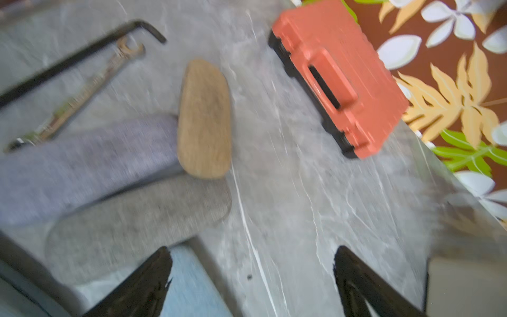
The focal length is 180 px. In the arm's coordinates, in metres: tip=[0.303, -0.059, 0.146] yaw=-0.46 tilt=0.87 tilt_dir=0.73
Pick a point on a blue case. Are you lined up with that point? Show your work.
Blue case: pixel (192, 285)
Spot straight below the gripper: (206, 236)
Offset right in the picture ≈ -0.015 m
Offset up in the picture ≈ -0.037 m
Picture right, in the arm's axes = (cos(yaw), sin(yaw)) = (cos(-0.46), sin(-0.46)) = (0.896, -0.444)
Picture up, in the arm's axes = (-sin(yaw), cos(yaw)) = (0.444, 0.896)
Move = offset right × picture right + offset up × picture up = -0.015 × (0.896, -0.444) + (-0.037) × (0.444, 0.896) = (-0.030, -0.026) m
Target = tip + move = (0.303, -0.059) + (-0.030, -0.026) = (0.273, -0.085) m
Length of the move = √((-0.030)² + (-0.026)²) = 0.040 m
Lined up (within 0.02 m)? 0.040 ≥ 0.02, so no
